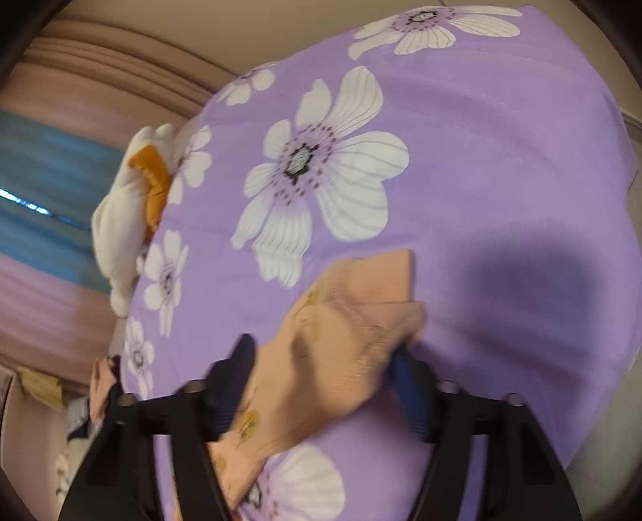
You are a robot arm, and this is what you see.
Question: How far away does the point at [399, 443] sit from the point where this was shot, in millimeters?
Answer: 100 mm.

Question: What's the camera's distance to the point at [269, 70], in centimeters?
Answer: 43.6 cm.

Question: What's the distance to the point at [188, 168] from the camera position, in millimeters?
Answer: 508 mm.

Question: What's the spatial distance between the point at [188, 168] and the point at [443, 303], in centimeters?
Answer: 62.1 cm.

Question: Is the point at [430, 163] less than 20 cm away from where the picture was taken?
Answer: Yes.

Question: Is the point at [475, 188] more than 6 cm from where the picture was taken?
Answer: Yes.

